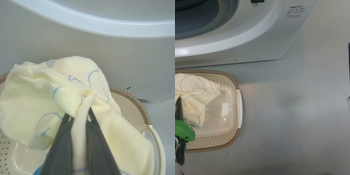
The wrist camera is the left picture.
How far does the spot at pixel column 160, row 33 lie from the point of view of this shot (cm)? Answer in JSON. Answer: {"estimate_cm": 13.3}
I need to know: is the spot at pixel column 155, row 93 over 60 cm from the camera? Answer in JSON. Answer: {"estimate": false}
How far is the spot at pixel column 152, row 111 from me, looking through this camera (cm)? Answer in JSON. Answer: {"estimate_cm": 42.5}
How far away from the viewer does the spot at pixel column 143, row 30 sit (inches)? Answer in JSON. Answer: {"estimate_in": 5.3}
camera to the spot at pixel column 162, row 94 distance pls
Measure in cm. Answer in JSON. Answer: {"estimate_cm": 34.6}
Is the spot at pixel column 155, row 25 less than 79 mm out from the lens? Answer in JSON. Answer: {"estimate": false}
